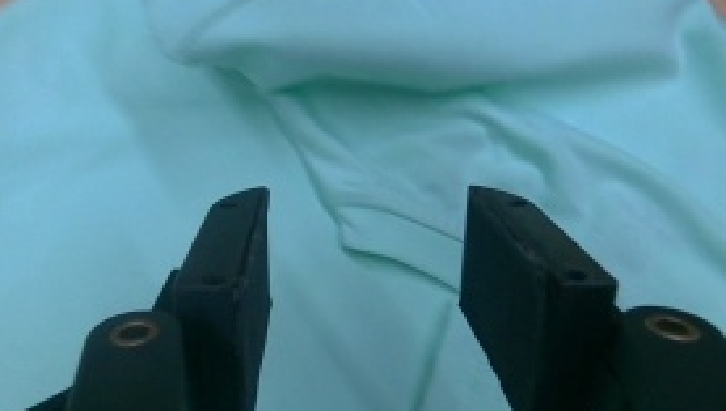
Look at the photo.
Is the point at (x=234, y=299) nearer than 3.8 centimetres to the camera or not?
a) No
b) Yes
a
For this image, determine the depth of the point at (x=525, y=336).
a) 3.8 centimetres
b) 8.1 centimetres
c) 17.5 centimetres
b
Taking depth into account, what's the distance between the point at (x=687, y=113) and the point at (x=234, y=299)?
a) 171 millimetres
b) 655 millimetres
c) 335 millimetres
a
